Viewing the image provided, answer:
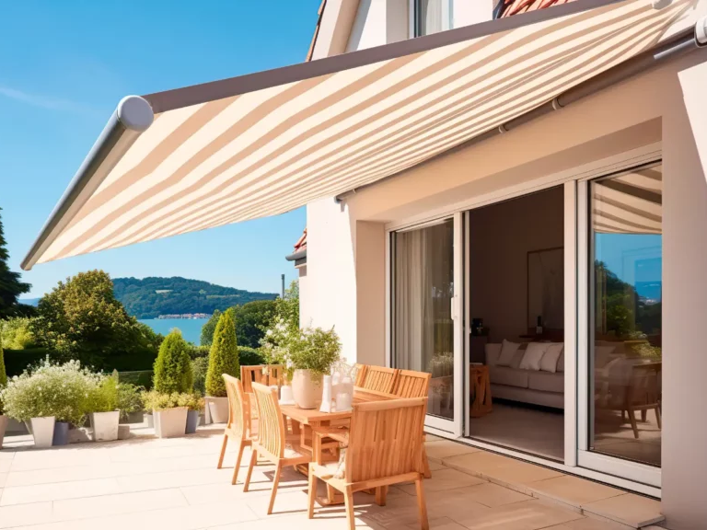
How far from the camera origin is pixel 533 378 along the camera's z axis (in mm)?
10325

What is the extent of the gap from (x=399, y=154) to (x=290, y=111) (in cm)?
260

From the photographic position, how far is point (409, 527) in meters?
5.02

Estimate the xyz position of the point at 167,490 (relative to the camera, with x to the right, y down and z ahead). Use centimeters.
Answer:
(-197, 239, 617)

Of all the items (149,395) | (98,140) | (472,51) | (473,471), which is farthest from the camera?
(149,395)

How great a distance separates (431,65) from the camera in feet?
12.2

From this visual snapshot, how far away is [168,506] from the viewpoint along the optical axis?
18.5ft

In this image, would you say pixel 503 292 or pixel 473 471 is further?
pixel 503 292

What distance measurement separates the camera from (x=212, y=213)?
710 cm

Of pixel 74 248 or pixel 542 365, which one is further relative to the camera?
pixel 542 365

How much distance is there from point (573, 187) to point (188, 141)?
4179 mm

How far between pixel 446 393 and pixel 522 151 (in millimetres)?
3603

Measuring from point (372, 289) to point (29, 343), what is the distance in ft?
56.1

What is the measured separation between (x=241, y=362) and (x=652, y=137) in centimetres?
1435

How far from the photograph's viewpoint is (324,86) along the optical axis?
11.9ft

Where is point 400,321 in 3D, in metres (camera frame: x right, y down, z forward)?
(0.75, 0.90, 9.49)

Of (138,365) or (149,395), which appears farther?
(138,365)

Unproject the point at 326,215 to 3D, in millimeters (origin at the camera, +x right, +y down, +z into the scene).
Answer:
(-490, -875, 10536)

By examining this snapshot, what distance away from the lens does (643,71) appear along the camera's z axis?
4792mm

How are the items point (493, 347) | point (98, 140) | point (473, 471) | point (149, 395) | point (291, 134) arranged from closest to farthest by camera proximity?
point (98, 140) < point (291, 134) < point (473, 471) < point (149, 395) < point (493, 347)

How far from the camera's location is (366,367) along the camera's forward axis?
25.6 feet

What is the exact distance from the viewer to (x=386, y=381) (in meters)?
7.29

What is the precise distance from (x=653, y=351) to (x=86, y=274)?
20189mm
